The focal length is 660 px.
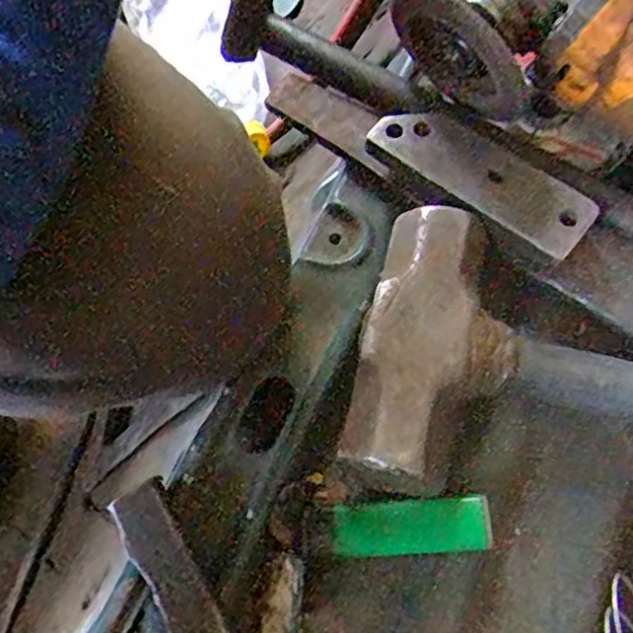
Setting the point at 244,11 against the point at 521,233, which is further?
the point at 244,11

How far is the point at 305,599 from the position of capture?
0.281 meters

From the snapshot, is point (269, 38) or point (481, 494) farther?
point (269, 38)

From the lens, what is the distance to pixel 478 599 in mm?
273

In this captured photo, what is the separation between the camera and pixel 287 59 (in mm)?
387

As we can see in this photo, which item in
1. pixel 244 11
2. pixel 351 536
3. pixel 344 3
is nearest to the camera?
pixel 351 536

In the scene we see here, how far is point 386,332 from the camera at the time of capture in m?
0.282

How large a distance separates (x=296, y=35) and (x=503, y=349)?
0.226m

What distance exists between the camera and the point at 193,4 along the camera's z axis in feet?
2.425

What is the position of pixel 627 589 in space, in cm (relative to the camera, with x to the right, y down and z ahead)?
(13.5, 11.8, 28.5)

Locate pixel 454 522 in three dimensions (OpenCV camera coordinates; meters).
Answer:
(0.058, 0.087, 0.278)

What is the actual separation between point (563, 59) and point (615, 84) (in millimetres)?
28

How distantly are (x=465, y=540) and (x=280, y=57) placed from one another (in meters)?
0.283

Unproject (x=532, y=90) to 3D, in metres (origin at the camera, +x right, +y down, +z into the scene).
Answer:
(0.112, -0.117, 0.339)

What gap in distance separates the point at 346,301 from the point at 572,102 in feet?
0.503

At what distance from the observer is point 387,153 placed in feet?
1.083

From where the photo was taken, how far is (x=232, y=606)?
27.6 cm

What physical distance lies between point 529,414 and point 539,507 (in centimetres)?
4.1

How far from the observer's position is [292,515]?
28.9 cm

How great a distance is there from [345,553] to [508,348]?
11.3cm

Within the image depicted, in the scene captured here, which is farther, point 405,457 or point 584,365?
point 584,365

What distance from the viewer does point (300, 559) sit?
285mm

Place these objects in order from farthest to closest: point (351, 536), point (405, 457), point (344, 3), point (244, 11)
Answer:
point (344, 3) → point (244, 11) → point (351, 536) → point (405, 457)
